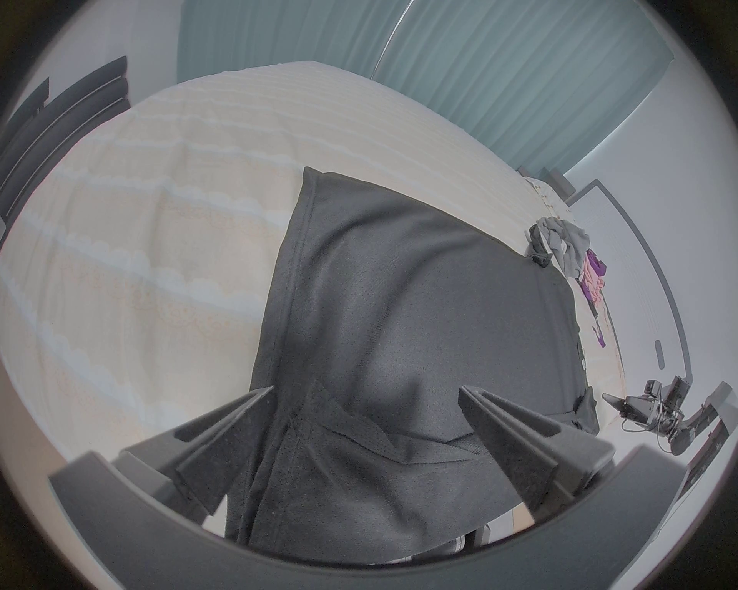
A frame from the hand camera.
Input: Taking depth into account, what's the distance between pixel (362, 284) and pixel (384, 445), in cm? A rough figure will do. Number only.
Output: 11
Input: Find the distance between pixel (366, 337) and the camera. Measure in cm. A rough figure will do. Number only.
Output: 13
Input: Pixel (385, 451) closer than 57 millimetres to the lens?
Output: no
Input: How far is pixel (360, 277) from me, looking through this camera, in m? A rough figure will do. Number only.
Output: 0.15
